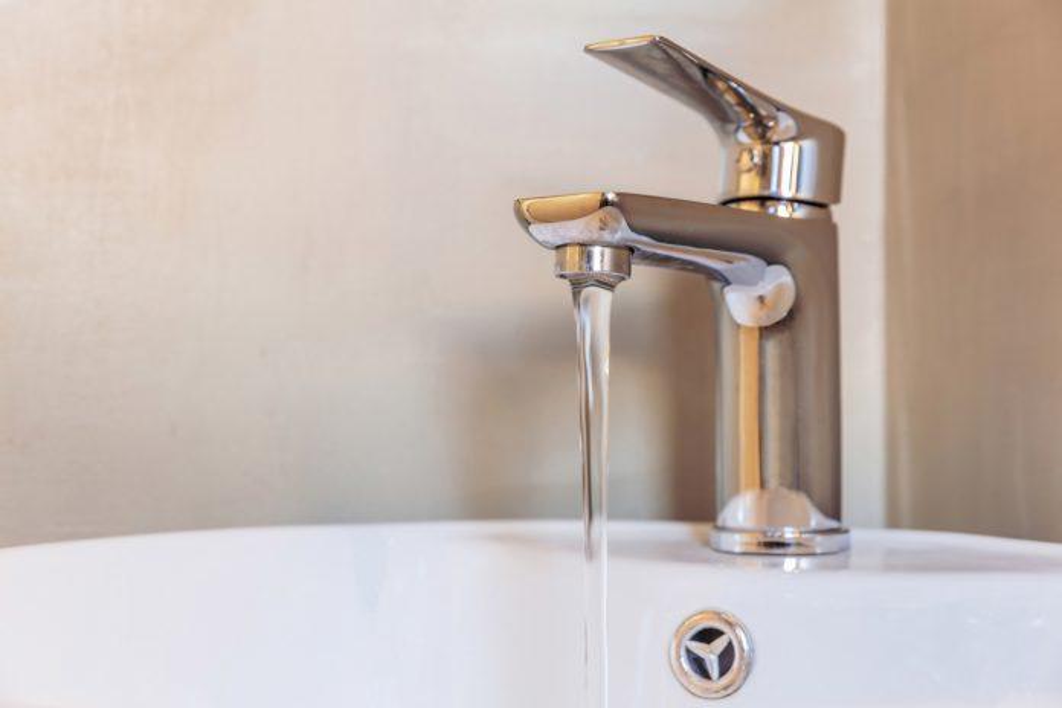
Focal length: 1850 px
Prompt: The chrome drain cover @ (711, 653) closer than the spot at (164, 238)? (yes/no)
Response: yes

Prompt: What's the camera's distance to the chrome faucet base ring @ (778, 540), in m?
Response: 0.635

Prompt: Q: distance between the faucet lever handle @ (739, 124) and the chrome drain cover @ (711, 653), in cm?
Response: 18.2

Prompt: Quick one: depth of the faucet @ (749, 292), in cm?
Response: 64.3

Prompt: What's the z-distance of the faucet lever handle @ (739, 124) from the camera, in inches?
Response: 25.1

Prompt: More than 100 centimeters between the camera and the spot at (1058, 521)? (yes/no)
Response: no

